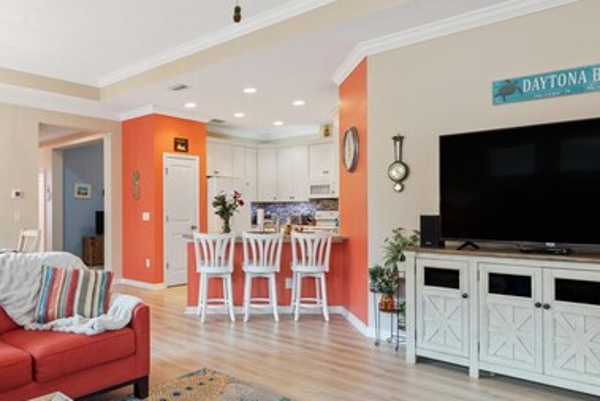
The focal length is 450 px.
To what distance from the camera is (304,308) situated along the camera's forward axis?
5265 millimetres

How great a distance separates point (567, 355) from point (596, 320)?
29cm

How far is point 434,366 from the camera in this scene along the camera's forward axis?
3.74m

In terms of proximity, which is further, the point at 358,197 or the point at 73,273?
the point at 358,197

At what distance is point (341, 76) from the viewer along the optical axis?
5.38 meters

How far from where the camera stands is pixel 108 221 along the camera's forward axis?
23.0 feet

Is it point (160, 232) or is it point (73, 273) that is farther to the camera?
point (160, 232)

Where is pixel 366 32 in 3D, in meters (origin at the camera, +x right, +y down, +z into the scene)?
(0.55, -1.48, 4.15)

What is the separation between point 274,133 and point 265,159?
1.84 ft

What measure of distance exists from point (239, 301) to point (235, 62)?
273 cm

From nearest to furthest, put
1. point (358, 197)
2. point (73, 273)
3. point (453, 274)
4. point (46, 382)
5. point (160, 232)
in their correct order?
point (46, 382), point (73, 273), point (453, 274), point (358, 197), point (160, 232)

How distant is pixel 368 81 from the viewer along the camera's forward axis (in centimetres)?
455

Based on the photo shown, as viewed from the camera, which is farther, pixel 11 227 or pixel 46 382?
pixel 11 227

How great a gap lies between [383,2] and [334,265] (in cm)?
288

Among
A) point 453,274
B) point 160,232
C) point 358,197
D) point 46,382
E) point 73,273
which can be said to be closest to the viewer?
point 46,382

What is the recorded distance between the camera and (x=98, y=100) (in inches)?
246

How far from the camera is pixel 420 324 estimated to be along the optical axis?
3.77 meters

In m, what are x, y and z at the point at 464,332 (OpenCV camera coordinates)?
(1.17, 0.96, 3.57)

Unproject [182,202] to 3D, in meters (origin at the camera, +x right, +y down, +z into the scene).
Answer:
(-1.93, 0.02, 7.16)

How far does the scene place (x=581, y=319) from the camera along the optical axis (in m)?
3.18

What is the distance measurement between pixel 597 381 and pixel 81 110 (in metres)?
6.57

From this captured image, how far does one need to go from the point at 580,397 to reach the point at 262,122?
6.16 meters

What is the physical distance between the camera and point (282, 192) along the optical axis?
9335 mm
